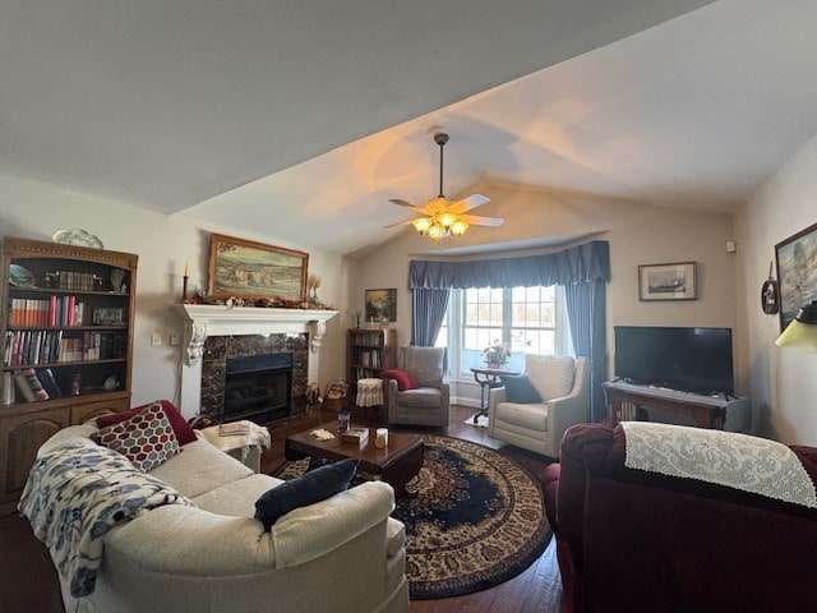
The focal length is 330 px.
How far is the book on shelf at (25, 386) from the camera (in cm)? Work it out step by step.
Edges: (18, 371), (30, 402)
True span ≈ 24.2 cm
Span in pixels = sqrt((30 - 18)^2 + (402 - 371)^2) = 33 px
Distance = focal length * true span / span in pixels = 330 * 24.2 / 33 = 242.0 cm
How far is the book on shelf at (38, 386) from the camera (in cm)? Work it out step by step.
Edges: (28, 368), (44, 401)
True span ≈ 26.4 cm
Span in pixels = sqrt((44 - 28)^2 + (401 - 368)^2) = 37 px
Distance = focal length * true span / span in pixels = 330 * 26.4 / 37 = 235.5 cm
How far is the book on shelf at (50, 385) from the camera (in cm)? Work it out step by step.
Edges: (42, 368), (57, 398)
True span ≈ 25.5 cm
Span in pixels = sqrt((57 - 42)^2 + (398 - 368)^2) = 34 px
Distance = focal length * true span / span in pixels = 330 * 25.5 / 34 = 247.5 cm
